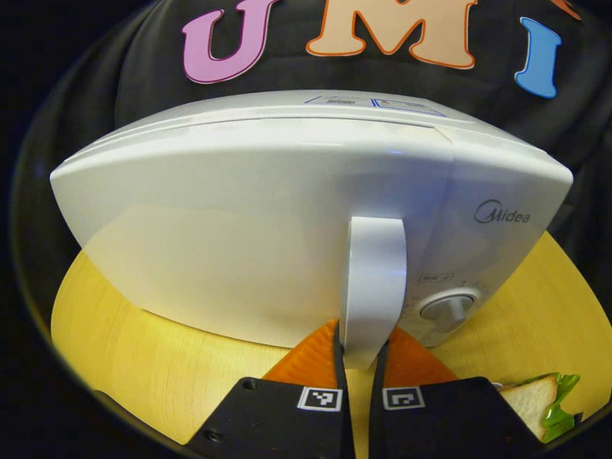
How far off is the surface at (251, 315) from whoever took this picture? [mm]
Answer:
168 millimetres
is the camera less than 70 millimetres away from the surface at (482, 272)
Answer:
nope
In this picture, how far from the camera is the surface at (469, 230)? [mm]
Answer:
83 millimetres
What's the camera depth reading for the surface at (255, 67)? [mm]
Answer:
407 millimetres
What's the z-distance of the surface at (325, 332) from the camera? [mm]
Answer:
121 millimetres
